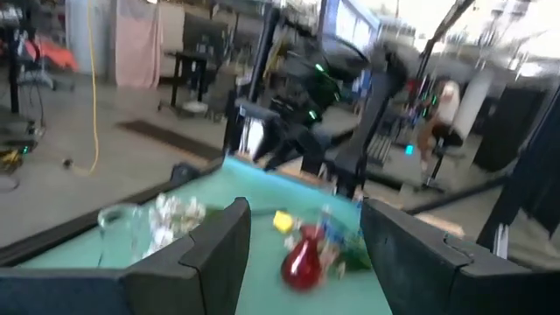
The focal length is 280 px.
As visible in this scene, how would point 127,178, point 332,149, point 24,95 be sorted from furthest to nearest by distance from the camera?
1. point 24,95
2. point 127,178
3. point 332,149

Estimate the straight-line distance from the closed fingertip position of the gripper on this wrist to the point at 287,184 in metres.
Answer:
0.692

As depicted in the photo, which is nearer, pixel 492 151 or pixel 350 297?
pixel 350 297

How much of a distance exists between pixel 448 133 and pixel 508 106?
1.308 meters

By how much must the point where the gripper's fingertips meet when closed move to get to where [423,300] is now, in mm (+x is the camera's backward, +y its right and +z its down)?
(40, 24, 15)

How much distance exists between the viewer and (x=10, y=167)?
2087mm

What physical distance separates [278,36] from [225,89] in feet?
12.823

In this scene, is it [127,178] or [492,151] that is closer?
[127,178]

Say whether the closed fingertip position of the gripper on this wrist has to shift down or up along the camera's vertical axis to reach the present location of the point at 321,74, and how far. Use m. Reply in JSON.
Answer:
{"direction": "up", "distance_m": 0.163}

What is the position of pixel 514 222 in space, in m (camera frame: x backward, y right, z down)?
(-0.687, 0.570, 0.154)

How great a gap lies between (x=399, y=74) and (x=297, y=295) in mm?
546

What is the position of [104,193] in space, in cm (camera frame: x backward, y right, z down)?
(-204.4, -129.3, 24.5)

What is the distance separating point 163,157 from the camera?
9.327 ft

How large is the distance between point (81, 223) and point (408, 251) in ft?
1.822

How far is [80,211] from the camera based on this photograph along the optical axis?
1.810 meters

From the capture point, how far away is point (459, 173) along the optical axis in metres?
4.164

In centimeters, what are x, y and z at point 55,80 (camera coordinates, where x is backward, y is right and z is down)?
(-430.3, -348.4, -122.9)

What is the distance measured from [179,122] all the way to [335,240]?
12.770 feet

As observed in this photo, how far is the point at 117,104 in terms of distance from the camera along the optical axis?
4133 mm

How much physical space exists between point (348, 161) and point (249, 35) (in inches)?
194.75

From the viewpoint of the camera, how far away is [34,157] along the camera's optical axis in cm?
228.5

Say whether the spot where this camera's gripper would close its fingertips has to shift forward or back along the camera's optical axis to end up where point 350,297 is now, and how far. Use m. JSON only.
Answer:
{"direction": "forward", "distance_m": 0.368}

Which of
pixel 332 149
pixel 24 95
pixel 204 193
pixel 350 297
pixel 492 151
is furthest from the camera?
pixel 492 151

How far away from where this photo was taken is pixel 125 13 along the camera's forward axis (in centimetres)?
464.2

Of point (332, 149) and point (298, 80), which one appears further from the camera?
point (332, 149)

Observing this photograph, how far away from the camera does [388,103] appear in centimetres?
71.1

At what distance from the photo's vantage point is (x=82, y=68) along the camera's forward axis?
14.996 feet
